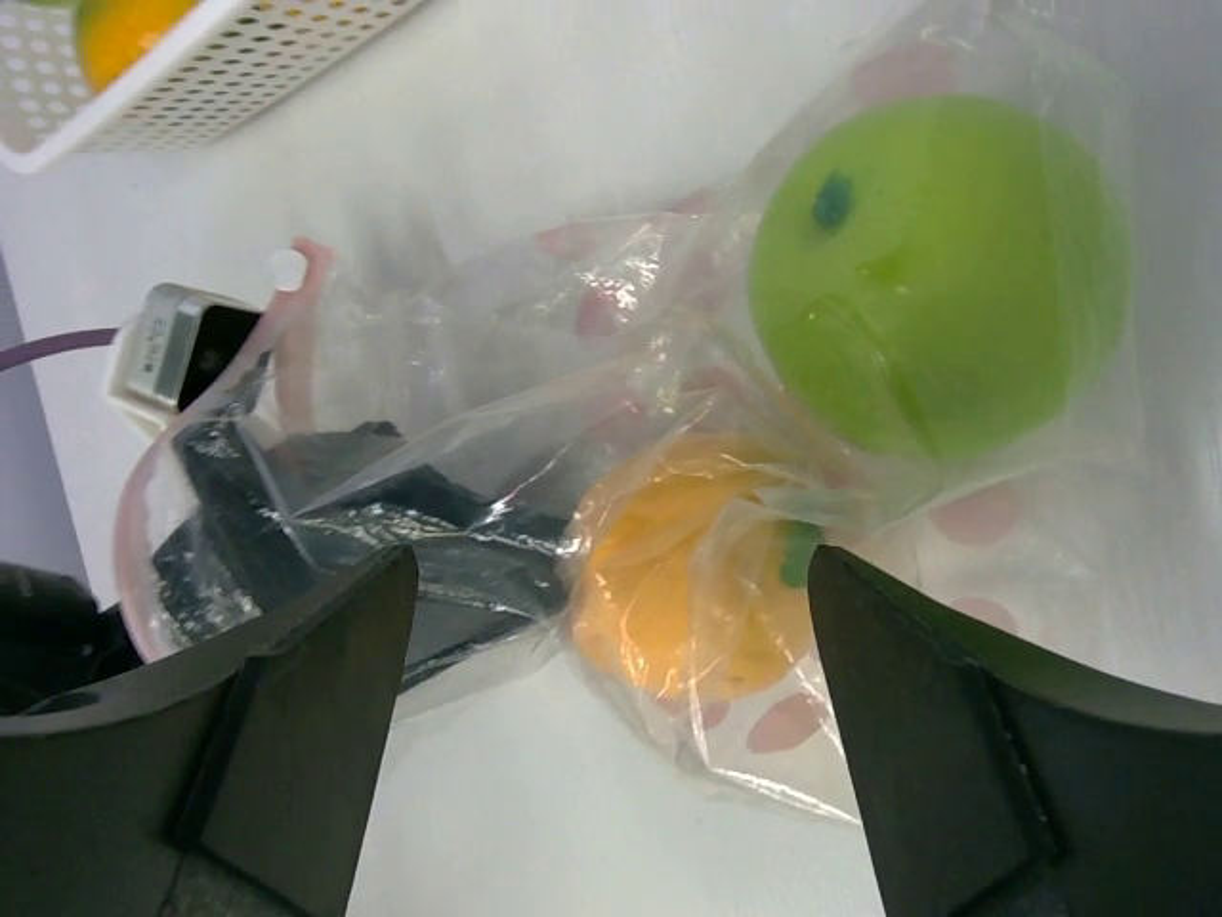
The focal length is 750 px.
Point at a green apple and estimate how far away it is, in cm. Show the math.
Location: (940, 277)
Endpoints: (815, 411), (1066, 136)
Size in pixels = √((1066 − 815)² + (411 − 136)²) = 372 px
True size ≈ 9.0 cm
Depth = focal length × true size ÷ size in pixels = 750 × 9.0 ÷ 372 = 18.1 cm
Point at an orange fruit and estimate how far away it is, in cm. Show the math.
Location: (680, 612)
Endpoints: (653, 454), (707, 700)
Size in pixels = √((707 − 653)² + (700 − 454)²) = 252 px
True size ≈ 7.1 cm
Depth = focal length × true size ÷ size in pixels = 750 × 7.1 ÷ 252 = 21.1 cm
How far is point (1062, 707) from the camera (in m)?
0.070
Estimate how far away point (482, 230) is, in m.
0.310
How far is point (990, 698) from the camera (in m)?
0.079
